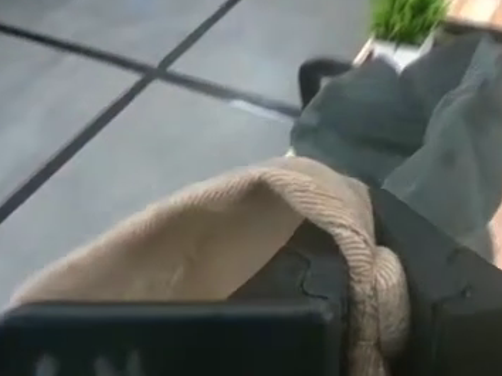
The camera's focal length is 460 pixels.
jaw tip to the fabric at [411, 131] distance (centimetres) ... 31
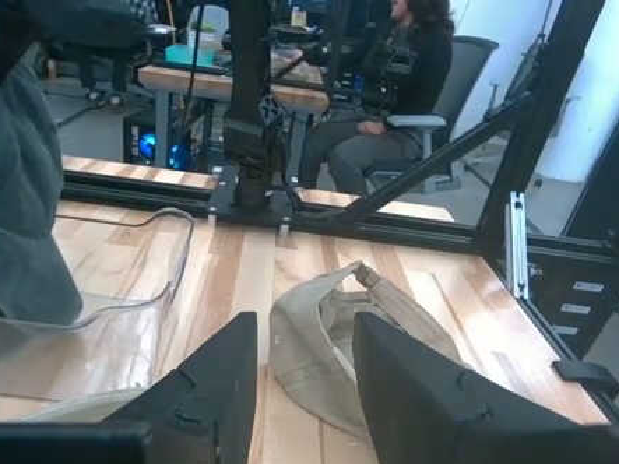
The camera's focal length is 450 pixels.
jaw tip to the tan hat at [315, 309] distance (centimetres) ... 27
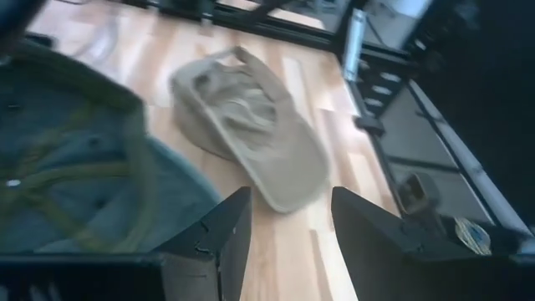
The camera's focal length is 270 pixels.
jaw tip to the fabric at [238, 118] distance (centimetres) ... 28
